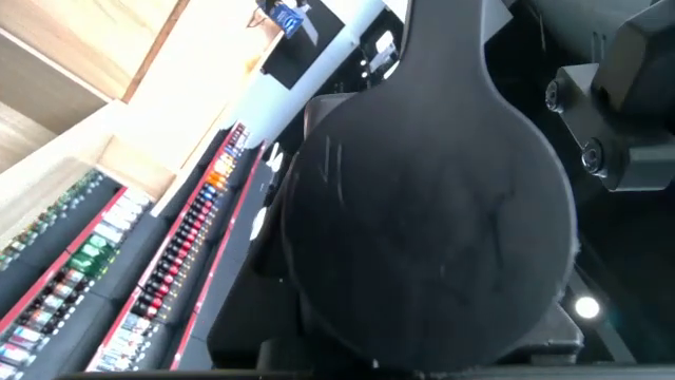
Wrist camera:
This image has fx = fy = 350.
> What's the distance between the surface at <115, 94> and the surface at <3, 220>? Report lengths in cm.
32.0 cm
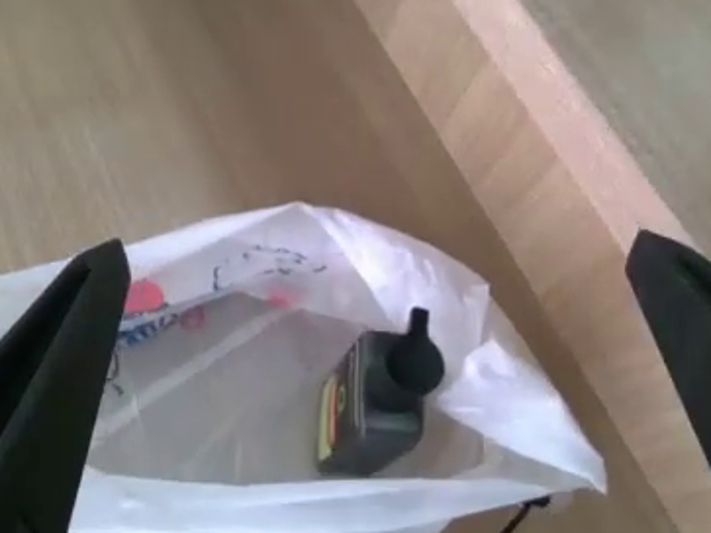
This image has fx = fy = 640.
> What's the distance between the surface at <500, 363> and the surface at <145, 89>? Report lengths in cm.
35.3 cm
